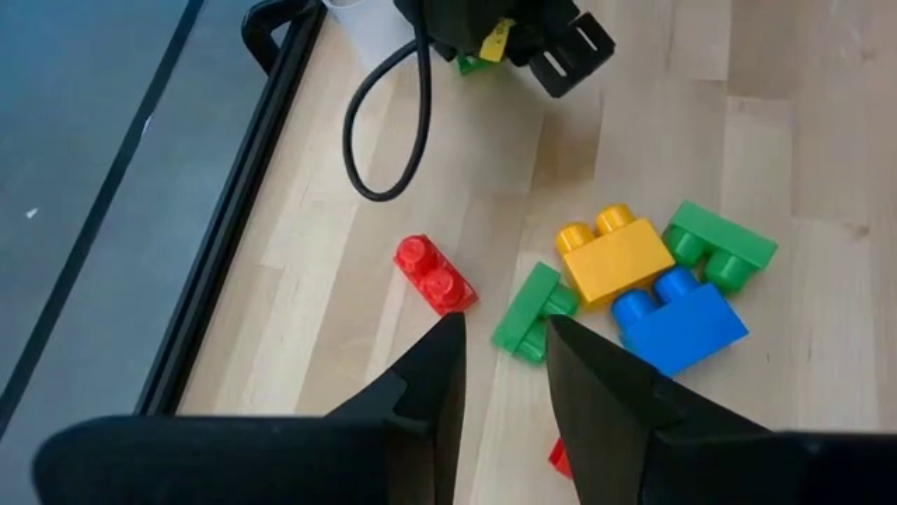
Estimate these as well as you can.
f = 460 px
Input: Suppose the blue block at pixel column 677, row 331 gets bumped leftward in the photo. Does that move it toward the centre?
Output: yes
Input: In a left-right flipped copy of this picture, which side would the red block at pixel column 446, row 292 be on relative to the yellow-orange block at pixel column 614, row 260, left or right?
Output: right
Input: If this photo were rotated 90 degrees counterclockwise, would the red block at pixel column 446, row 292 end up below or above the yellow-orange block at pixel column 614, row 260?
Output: below
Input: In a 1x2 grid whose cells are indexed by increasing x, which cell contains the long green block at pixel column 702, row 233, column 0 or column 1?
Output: column 1
